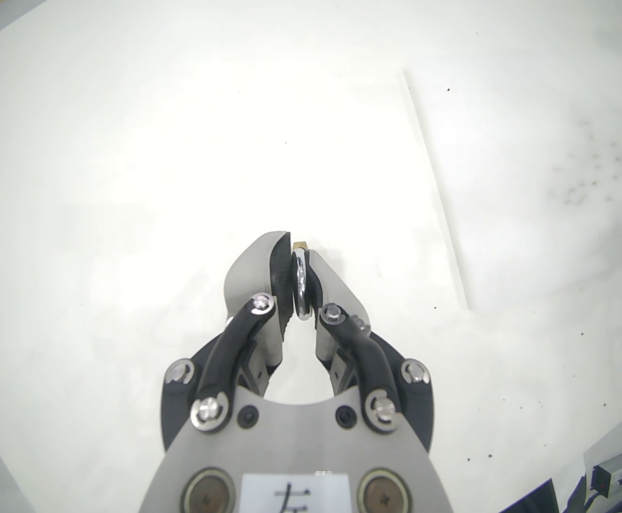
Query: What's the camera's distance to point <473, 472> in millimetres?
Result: 183
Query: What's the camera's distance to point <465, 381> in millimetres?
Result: 180
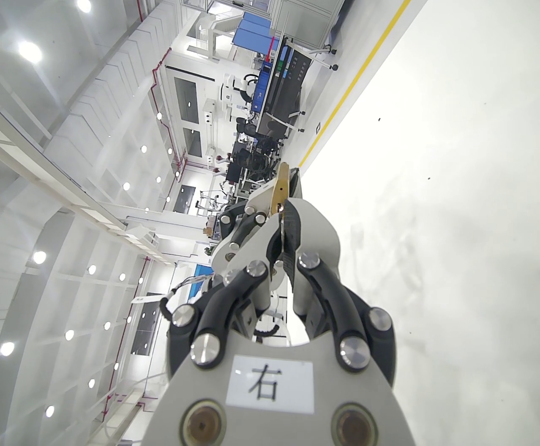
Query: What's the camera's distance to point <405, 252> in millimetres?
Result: 226
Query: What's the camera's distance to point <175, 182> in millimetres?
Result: 5887
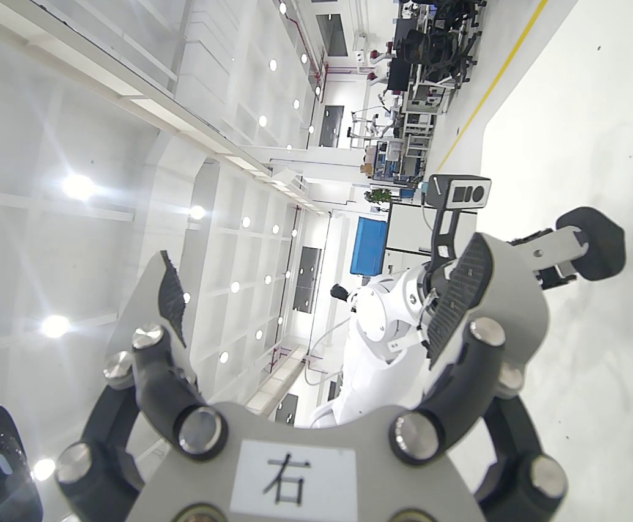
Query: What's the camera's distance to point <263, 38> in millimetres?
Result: 5250
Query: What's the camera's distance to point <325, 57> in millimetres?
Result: 7248
